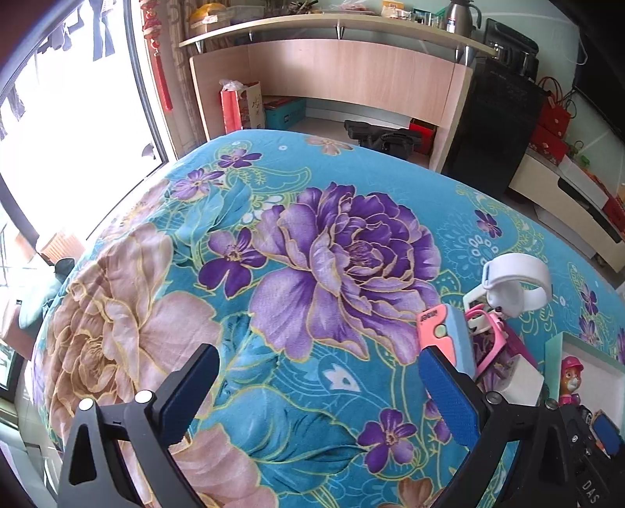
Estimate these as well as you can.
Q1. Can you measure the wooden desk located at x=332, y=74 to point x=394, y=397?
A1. Approx. 145.9 centimetres.

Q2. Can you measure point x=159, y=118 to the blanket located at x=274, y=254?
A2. Approx. 139.9 centimetres.

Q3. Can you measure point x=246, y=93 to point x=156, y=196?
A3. Approx. 105.6 centimetres.

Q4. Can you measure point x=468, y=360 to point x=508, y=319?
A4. Approx. 11.0 centimetres.

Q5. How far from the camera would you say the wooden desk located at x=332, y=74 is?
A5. Approx. 98.3 centimetres.

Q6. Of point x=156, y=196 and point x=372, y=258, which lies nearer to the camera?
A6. Point x=372, y=258.

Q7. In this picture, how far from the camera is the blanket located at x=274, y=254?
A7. Approx. 22.5 centimetres.

